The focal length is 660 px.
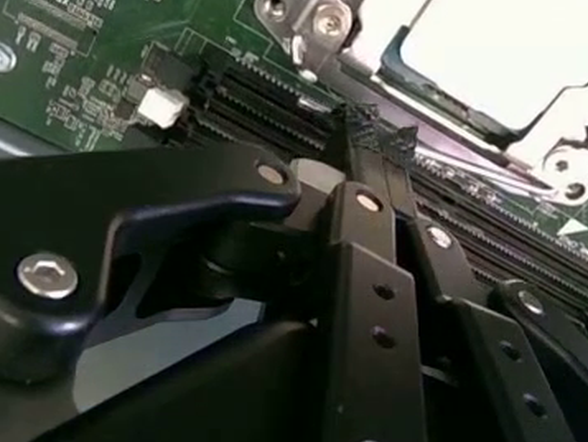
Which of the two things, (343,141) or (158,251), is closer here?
(158,251)

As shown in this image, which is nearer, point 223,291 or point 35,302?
point 35,302

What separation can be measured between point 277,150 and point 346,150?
0.104 ft

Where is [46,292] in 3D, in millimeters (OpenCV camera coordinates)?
(-26, 8, 71)

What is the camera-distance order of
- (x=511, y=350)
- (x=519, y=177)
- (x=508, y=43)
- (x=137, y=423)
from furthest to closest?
(x=519, y=177) → (x=508, y=43) → (x=511, y=350) → (x=137, y=423)

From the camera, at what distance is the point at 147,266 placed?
9.8cm

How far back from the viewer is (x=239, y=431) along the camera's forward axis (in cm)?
7.0

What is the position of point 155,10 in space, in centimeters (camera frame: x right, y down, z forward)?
(-3.3, -5.0, 15.4)

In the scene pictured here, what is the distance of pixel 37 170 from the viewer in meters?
0.09

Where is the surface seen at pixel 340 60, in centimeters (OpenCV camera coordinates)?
(1.1, -3.8, 15.2)

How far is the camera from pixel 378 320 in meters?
0.09

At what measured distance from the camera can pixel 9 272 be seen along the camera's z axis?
71 mm

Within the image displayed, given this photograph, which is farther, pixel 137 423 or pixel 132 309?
pixel 132 309

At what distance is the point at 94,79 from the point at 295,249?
8.3cm

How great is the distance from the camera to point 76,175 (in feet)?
0.29

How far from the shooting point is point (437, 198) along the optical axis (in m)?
0.18

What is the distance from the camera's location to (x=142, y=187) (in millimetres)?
94

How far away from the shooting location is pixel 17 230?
0.08m

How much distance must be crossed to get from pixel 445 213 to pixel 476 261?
19mm

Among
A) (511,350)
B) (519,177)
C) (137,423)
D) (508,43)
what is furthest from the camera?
(519,177)

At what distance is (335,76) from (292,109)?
0.046 feet

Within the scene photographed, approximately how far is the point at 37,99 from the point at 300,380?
0.396 feet

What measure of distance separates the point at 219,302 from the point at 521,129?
0.09 m
